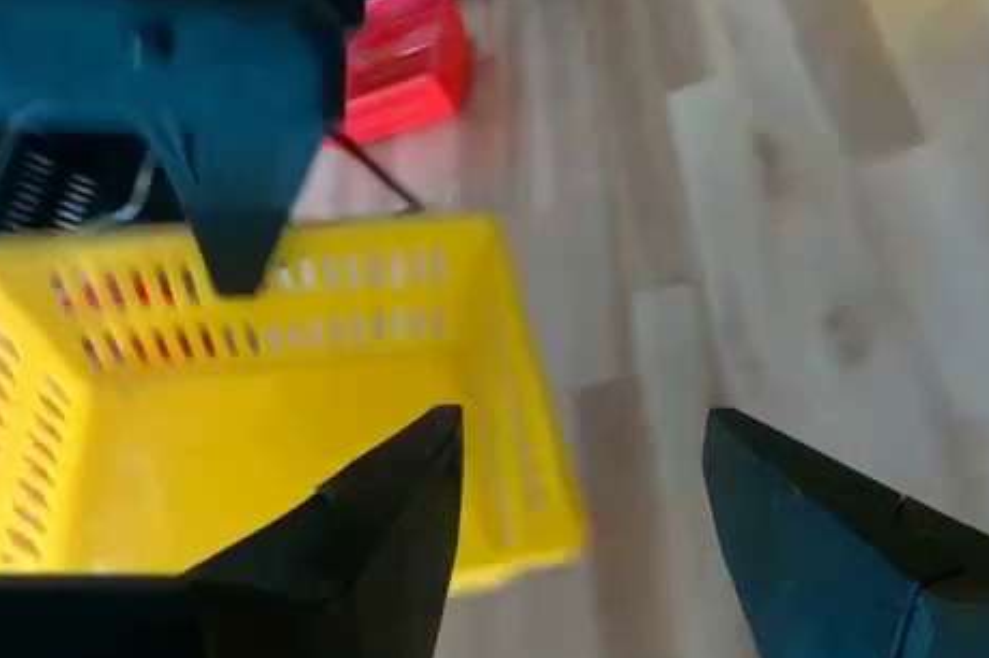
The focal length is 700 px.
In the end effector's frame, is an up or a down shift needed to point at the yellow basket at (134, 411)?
down
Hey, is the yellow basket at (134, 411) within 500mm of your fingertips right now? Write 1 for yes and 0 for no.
1
